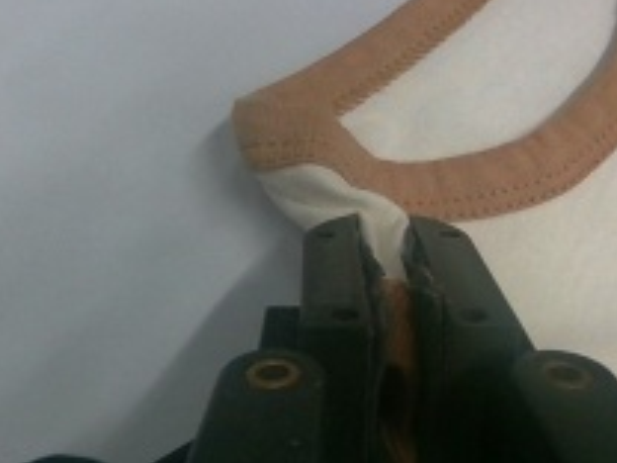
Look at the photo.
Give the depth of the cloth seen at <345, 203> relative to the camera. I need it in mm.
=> Approximately 97mm.
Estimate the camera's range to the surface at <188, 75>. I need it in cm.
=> Approximately 12.7cm.
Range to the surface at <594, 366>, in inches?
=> Approximately 2.8in.
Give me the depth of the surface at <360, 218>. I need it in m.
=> Approximately 0.096m.
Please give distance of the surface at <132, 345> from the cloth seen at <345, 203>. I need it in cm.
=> Approximately 4.3cm.
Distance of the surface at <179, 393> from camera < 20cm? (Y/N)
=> Y.
